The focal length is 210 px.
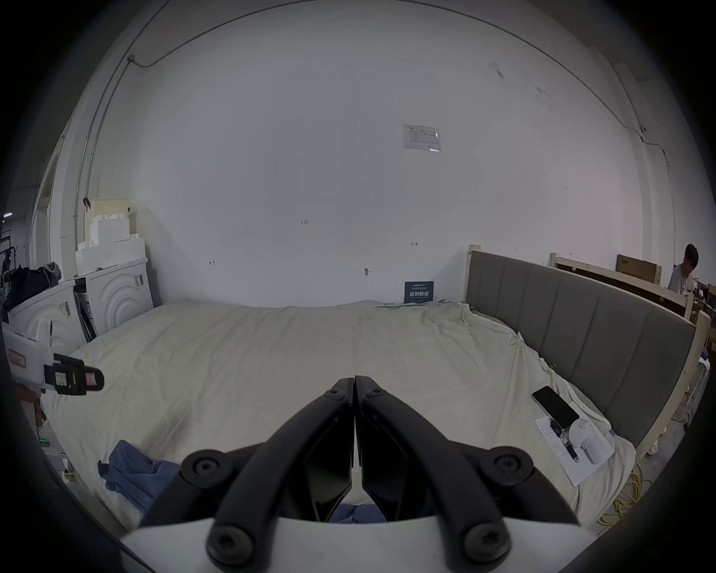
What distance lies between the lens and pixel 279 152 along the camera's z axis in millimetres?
1001

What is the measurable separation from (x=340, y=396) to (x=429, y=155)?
1.301 meters

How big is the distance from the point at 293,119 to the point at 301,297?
107.2 cm

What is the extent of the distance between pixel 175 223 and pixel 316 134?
1118mm

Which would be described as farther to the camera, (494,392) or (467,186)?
(467,186)

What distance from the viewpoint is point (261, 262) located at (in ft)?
3.790

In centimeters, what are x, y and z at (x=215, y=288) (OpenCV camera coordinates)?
(-93.1, 1.0, 118.4)

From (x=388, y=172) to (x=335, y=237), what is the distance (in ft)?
1.536

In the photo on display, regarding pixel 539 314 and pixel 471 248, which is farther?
pixel 471 248

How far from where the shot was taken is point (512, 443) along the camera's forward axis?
0.279 m

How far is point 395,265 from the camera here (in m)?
1.176

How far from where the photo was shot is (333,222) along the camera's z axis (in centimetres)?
111.2

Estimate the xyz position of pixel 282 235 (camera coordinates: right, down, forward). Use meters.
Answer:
(-0.429, -0.289, 1.122)

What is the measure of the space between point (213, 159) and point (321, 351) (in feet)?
4.368

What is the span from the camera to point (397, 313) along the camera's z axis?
1.002 metres

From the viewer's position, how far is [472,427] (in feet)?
1.148

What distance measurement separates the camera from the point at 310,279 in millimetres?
1183

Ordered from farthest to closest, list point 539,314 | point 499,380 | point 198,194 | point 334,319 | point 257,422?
point 198,194
point 334,319
point 539,314
point 499,380
point 257,422

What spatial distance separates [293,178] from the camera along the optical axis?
1.044 meters

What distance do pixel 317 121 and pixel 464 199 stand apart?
96.8 cm

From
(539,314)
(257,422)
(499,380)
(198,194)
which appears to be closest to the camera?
(257,422)

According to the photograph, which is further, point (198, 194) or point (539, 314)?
point (198, 194)

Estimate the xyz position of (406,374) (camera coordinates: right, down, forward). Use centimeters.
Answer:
(13.5, 24.6, 55.6)
